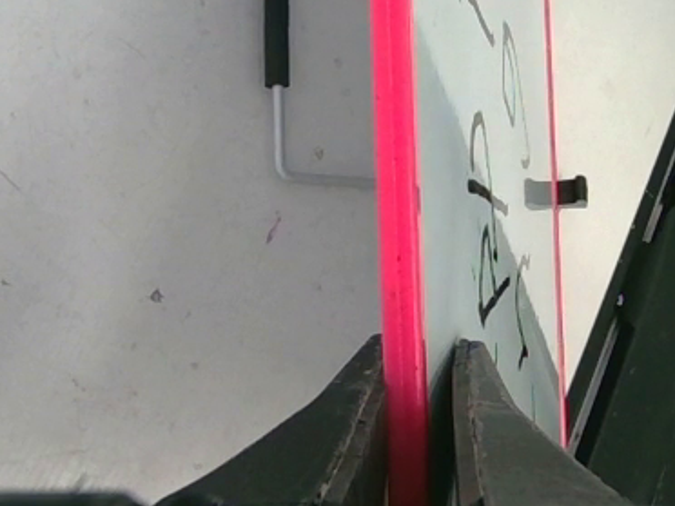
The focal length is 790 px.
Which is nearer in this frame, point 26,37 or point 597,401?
point 26,37

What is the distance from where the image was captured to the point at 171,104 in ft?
1.06

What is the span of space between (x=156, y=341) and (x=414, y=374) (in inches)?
8.58

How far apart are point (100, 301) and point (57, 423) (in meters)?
0.05

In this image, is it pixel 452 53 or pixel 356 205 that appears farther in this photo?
pixel 356 205

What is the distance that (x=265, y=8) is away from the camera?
34.3 centimetres

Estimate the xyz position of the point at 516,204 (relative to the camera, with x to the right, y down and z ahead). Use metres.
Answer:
(0.052, -0.014, 0.221)

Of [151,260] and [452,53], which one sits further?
[151,260]

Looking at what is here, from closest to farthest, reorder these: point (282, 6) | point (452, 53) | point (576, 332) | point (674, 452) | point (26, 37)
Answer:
point (452, 53) < point (26, 37) < point (282, 6) < point (576, 332) < point (674, 452)

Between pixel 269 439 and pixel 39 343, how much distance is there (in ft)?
0.72

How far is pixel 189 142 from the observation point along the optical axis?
325mm

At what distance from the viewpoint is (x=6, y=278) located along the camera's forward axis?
29.1 centimetres

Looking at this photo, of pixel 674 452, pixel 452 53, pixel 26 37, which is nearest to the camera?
pixel 452 53

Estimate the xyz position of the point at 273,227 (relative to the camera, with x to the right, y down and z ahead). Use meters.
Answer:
(-0.026, -0.011, 0.340)

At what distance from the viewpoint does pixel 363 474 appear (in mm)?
94

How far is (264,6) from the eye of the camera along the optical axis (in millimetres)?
343

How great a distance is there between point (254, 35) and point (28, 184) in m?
0.11

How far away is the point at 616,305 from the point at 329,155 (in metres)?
0.21

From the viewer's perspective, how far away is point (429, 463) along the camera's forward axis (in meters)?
0.11

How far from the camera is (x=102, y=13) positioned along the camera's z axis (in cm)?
31.1

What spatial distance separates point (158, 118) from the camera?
0.32m

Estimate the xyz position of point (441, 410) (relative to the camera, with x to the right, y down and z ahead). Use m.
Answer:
(0.016, 0.024, 0.120)
